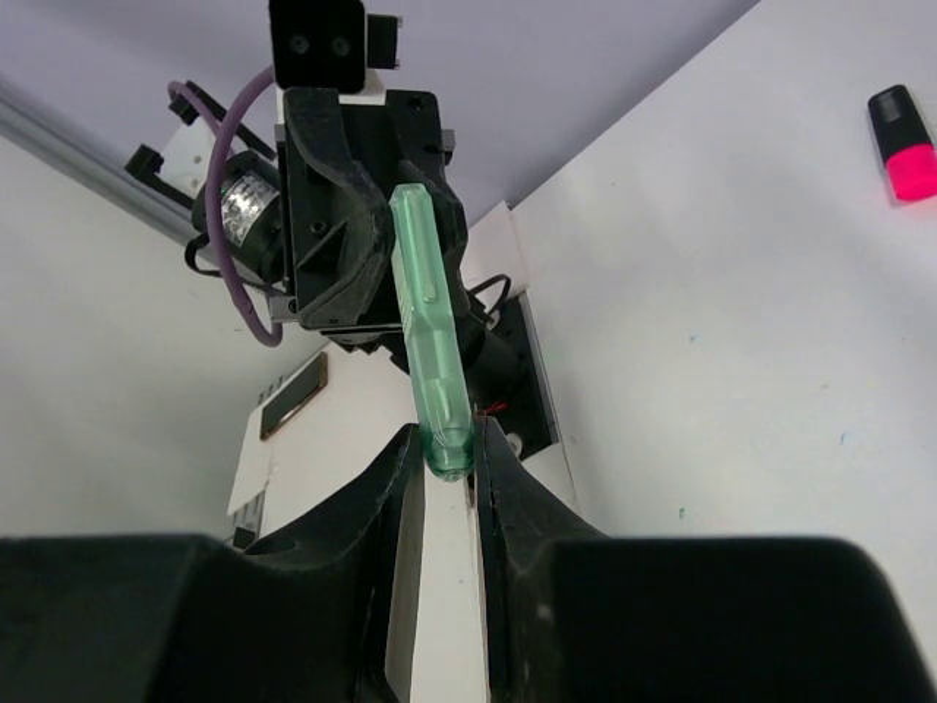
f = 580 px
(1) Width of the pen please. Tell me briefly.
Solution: 14 millimetres
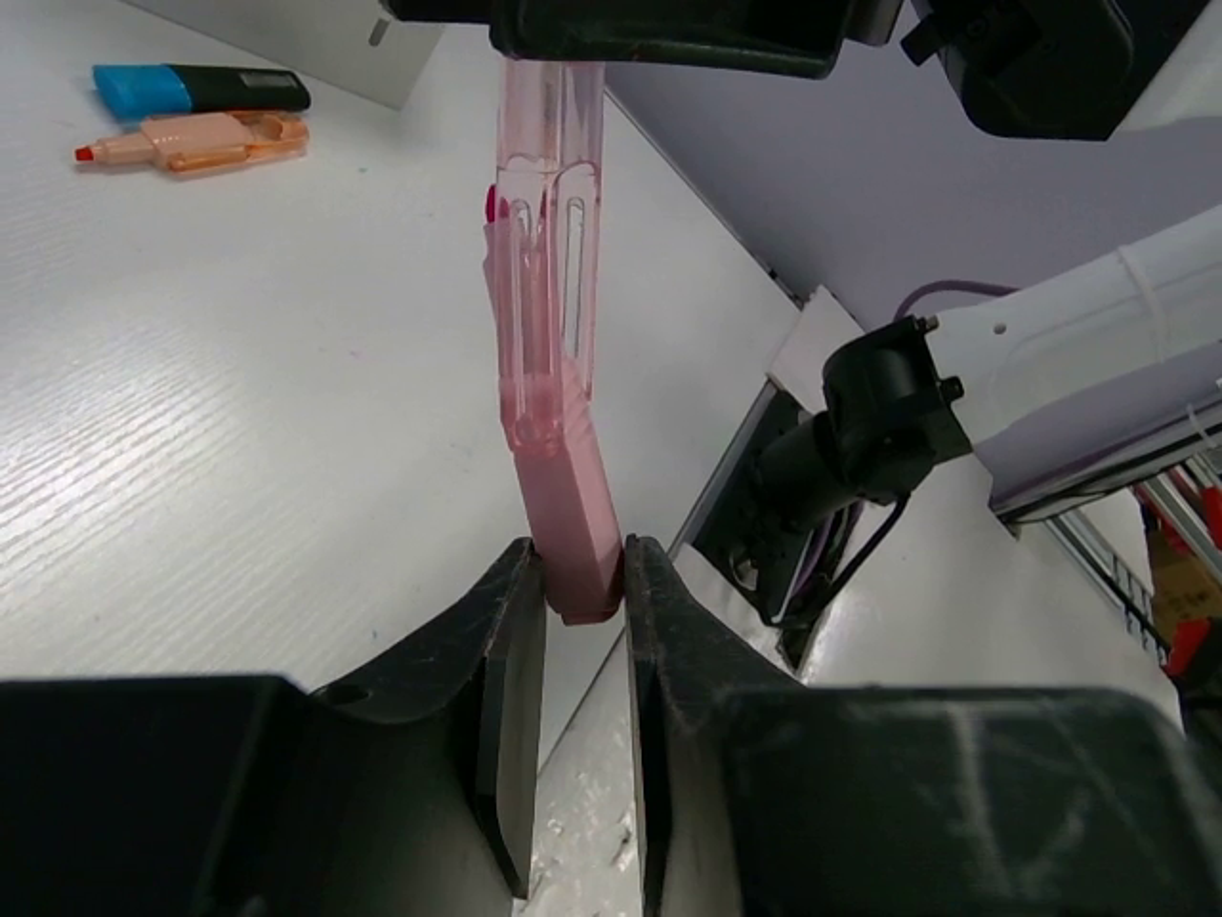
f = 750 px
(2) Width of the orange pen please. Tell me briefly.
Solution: 28 millimetres
